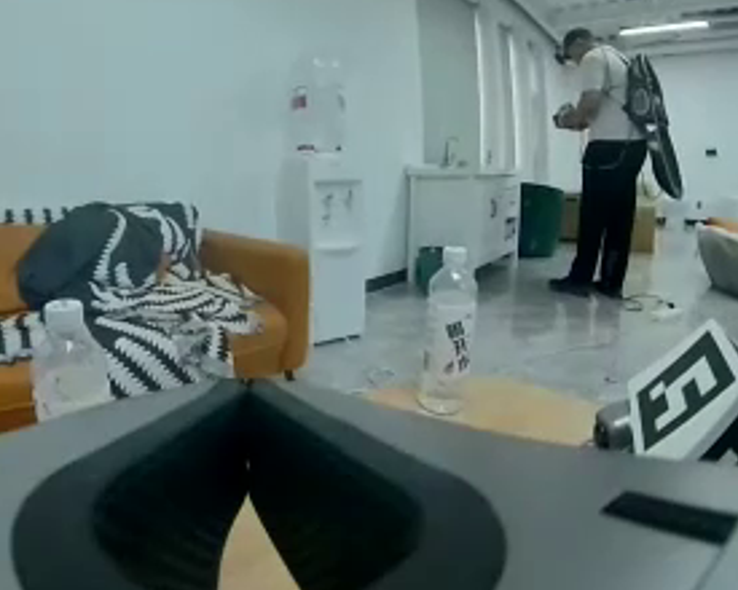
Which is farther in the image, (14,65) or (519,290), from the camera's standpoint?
(519,290)

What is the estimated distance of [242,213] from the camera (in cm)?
177.5

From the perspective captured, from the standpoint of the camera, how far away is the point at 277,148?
1.859m

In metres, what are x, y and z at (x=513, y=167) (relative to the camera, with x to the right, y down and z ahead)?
(1.707, -1.370, 4.619)

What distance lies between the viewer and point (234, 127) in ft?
5.381

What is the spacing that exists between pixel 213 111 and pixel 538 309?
2.095m

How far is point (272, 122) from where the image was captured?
180.0 centimetres

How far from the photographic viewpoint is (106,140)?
1.208 meters

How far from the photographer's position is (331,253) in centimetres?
177.6

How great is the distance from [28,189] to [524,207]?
11.785 ft

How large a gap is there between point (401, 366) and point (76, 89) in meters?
1.693

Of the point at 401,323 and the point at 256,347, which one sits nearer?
the point at 256,347

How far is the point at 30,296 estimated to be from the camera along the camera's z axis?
2.866 feet

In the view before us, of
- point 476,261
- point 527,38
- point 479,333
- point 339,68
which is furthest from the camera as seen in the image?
point 527,38

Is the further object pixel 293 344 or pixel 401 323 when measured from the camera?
pixel 401 323

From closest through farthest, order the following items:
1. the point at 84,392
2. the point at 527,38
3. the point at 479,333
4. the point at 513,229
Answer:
the point at 84,392
the point at 479,333
the point at 513,229
the point at 527,38

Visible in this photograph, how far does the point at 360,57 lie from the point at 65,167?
184.1 cm

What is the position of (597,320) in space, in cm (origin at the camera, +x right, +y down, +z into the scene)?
(126.8, 18.4, 232.6)

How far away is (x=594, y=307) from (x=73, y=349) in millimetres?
2771

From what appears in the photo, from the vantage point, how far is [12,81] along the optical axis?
87.8 centimetres

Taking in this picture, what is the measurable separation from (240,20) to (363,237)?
1.187 metres

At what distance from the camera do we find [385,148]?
100.58 inches

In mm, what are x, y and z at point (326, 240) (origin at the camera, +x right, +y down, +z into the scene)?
(-178, -231, 1746)
